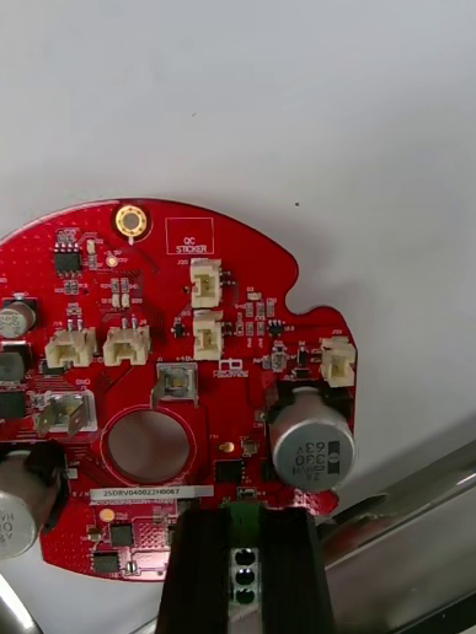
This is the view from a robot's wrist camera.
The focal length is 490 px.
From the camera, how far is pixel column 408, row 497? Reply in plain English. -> Pixel column 408, row 497 has a depth from the camera of 0.136 m.
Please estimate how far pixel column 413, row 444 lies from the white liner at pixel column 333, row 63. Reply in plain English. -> The white liner at pixel column 333, row 63 lies at a distance from pixel column 413, row 444 of about 0.103 m.
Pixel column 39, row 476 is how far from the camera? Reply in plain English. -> The photo places pixel column 39, row 476 at a depth of 0.104 m.
